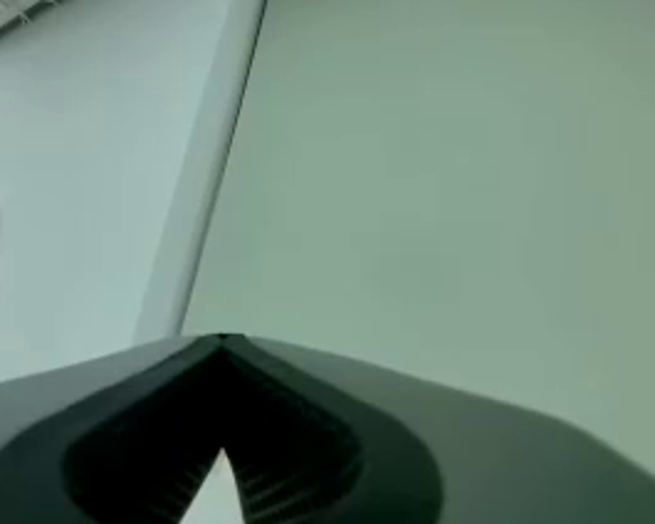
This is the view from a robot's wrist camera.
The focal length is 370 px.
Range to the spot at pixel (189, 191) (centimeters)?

Roughly 96.2 centimeters.

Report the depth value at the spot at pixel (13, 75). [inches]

59.3 inches from the camera.

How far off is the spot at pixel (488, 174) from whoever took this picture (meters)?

About 0.837 meters.

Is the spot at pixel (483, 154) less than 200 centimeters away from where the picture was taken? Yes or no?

yes

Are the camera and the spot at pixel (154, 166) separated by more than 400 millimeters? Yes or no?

yes

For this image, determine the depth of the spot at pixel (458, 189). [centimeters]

About 85.2 centimeters.

